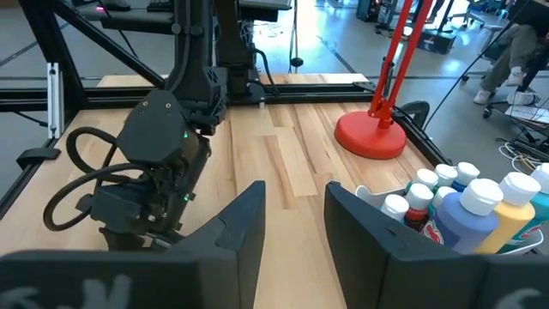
- How far apart are the jaw tips and the big blue bottle seen at [540, 174]? Measure in cm.
- Approximately 32.6 cm.
